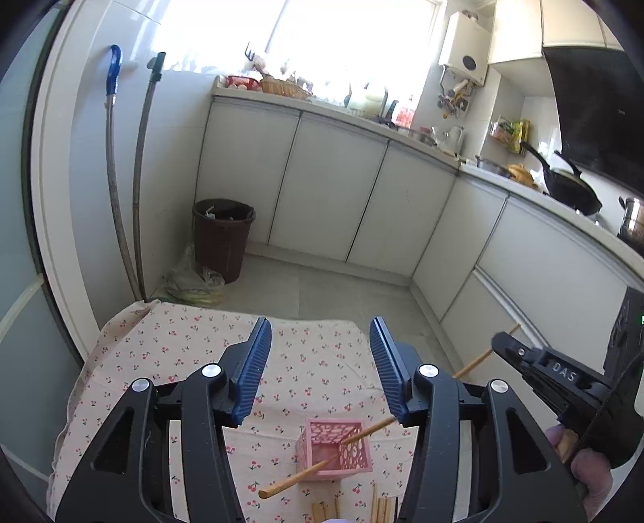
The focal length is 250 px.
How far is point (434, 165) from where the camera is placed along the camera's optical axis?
3.446ft

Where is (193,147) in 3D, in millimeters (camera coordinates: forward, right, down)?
(851, -532, -475)

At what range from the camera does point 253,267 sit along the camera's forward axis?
117.3cm

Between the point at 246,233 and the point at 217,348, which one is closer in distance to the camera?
the point at 217,348

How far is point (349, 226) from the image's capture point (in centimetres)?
119.0

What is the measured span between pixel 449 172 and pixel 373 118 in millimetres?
555

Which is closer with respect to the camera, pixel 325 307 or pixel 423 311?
pixel 325 307

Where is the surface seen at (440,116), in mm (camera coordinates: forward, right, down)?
(1387, 841, -1030)

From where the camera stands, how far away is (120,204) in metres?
0.472

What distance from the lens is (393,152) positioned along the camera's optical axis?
3.337 feet

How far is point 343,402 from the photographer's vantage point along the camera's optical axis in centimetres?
39.3

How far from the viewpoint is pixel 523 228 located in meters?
0.656

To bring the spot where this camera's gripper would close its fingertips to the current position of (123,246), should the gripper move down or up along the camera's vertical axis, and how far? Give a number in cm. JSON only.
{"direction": "up", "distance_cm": 6.9}

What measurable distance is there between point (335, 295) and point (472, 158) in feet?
4.089

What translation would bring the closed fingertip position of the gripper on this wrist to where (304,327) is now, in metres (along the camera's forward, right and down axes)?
(0.412, -0.039, 0.110)

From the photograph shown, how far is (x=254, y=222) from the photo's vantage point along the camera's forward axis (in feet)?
3.750

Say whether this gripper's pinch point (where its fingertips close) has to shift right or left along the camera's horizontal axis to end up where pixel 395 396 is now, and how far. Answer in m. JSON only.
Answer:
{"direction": "right", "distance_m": 0.026}

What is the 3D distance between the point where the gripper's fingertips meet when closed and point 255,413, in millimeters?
308

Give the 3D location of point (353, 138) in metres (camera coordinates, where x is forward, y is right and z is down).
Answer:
(0.979, 0.139, -0.538)

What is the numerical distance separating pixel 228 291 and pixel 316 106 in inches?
33.66

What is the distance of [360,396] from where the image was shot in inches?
16.33

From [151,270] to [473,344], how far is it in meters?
1.237

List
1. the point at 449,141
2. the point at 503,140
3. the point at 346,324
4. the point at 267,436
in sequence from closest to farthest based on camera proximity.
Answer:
1. the point at 267,436
2. the point at 346,324
3. the point at 503,140
4. the point at 449,141

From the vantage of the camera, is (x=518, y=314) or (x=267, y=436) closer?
(x=267, y=436)

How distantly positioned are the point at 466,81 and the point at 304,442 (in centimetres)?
203.9

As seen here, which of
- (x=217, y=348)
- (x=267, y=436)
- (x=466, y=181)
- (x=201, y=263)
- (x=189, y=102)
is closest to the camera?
(x=267, y=436)

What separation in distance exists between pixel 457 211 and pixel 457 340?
600mm
